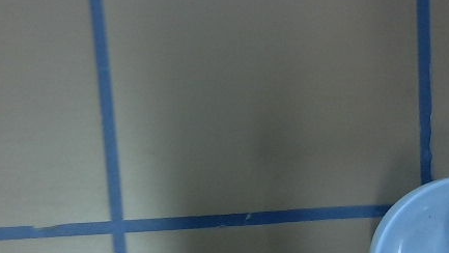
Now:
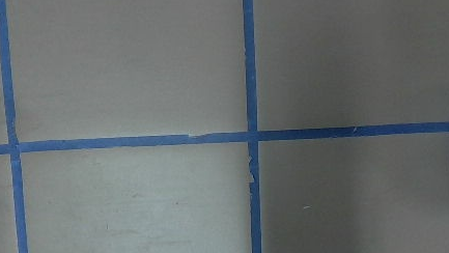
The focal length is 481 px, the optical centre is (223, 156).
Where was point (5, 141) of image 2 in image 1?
out of view
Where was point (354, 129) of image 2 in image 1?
[247, 216]
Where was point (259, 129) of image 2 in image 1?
[126, 217]
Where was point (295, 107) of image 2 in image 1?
[171, 189]
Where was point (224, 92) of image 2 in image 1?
[78, 172]
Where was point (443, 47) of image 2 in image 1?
[356, 112]
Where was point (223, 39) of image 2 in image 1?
[75, 104]
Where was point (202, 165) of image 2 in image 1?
out of view
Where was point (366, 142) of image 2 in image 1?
[263, 232]
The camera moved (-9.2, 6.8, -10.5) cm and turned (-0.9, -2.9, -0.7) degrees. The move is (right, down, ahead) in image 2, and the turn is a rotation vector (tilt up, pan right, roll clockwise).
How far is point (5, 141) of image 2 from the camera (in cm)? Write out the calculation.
Match in image 1: out of view, so can't triangulate
Depth ≈ 48.7 cm
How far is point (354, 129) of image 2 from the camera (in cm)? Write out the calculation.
Match in image 1: (247, 216)
Lens distortion: small
Corrected for the turn = (247, 216) rotated by (0.9, 2.9, 0.7) degrees = (271, 209)
Disparity in x = 271 - 354 = -83 px
Pixels from centre = 271 - 223 = 48 px
Depth = (focal length × move right - pixels from centre × move ahead) / disparity = (481 × (-9.2) - 48 × (-10.5)) / (-83) = (-4425.2 - (-504)) / (-83) = -3921.2 / (-83) = 47.2 cm
